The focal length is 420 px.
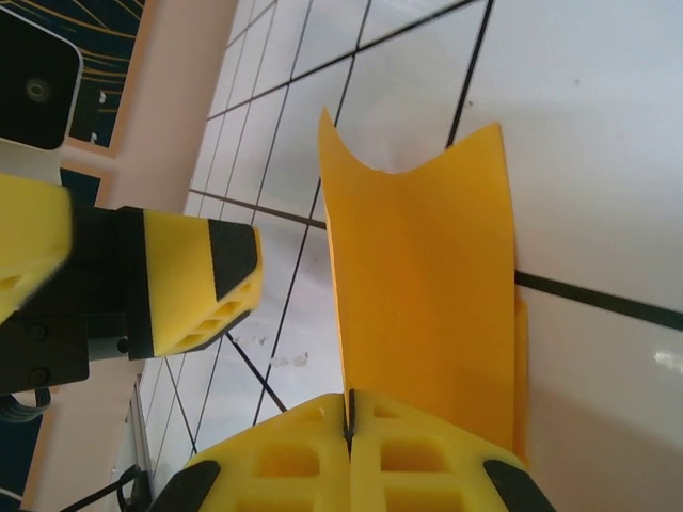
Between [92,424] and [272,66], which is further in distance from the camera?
[92,424]

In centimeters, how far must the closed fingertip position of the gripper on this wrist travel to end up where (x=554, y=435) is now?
5.3

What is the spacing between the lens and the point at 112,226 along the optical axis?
172 mm

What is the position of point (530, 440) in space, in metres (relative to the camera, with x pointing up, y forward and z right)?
(-0.046, 0.108, 0.049)

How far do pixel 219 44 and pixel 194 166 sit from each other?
0.591 feet

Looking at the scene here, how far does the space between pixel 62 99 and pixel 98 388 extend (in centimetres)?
59.2

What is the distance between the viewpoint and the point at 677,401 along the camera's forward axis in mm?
85

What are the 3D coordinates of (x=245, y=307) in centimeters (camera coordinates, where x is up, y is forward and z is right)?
(-1.8, 15.7, -3.5)

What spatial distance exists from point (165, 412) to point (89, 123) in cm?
36.1

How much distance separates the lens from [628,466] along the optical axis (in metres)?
0.089

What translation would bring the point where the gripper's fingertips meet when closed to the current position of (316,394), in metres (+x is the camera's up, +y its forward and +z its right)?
(-0.029, 0.108, -0.014)

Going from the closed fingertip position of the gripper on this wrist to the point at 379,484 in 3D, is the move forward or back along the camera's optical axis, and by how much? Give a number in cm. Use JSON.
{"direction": "back", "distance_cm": 3.6}

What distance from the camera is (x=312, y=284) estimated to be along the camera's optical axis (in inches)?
8.93

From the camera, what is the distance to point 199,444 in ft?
1.098

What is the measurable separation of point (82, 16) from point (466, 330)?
646 mm

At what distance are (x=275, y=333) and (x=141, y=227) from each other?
11.3 centimetres

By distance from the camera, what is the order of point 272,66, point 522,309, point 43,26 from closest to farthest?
1. point 522,309
2. point 272,66
3. point 43,26

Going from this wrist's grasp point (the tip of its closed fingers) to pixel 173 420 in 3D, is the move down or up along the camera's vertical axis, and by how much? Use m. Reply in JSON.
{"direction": "down", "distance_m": 0.125}

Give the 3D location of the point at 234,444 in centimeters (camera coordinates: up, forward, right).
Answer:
(-3.0, 6.8, -1.7)

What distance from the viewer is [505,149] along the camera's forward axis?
13.4 cm

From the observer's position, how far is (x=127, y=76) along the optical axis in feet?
1.862

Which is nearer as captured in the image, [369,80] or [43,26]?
[369,80]

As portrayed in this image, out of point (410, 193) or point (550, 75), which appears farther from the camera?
point (410, 193)

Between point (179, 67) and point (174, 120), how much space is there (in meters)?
0.073

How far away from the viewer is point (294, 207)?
0.882 feet

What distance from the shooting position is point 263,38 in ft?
1.374

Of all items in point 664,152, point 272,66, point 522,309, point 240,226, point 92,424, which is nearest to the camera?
point 664,152
